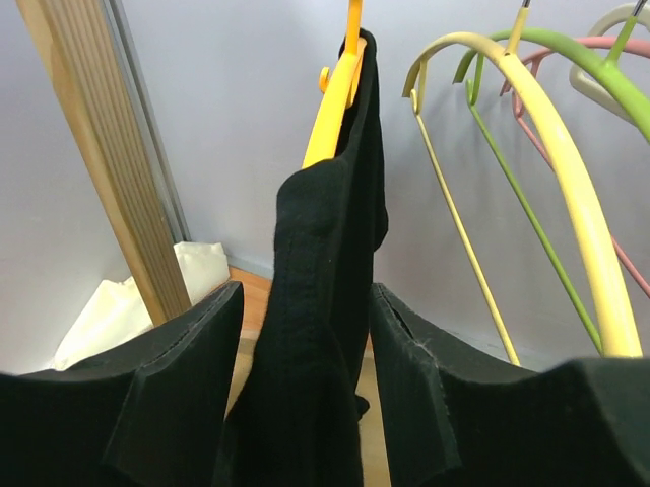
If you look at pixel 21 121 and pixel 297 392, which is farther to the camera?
pixel 21 121

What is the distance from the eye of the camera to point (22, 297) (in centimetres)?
55.8

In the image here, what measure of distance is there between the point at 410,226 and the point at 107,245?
1.656ft

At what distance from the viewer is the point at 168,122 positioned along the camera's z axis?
0.645m

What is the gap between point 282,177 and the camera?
0.615 meters

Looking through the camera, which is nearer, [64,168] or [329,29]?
[329,29]

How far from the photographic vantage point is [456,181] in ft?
1.637

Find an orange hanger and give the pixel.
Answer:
(332, 101)

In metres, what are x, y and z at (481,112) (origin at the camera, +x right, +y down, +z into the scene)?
(0.177, -0.143, 0.436)

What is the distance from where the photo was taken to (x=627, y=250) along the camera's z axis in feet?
1.523

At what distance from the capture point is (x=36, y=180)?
0.527 m

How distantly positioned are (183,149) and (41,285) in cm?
29.9

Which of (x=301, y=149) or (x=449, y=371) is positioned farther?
(x=301, y=149)

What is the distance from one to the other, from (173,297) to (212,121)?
32.8 cm

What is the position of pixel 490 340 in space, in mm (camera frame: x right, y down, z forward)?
(275, 163, 643)

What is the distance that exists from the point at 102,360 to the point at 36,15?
218 millimetres

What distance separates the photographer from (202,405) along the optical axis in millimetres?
98

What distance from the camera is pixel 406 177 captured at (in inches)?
20.58
